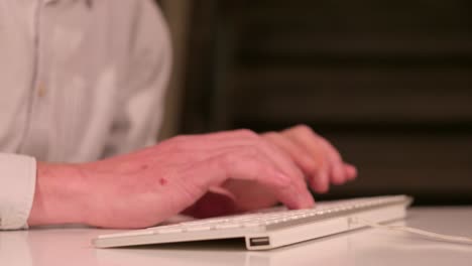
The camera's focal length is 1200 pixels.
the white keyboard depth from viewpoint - 94.4 cm.
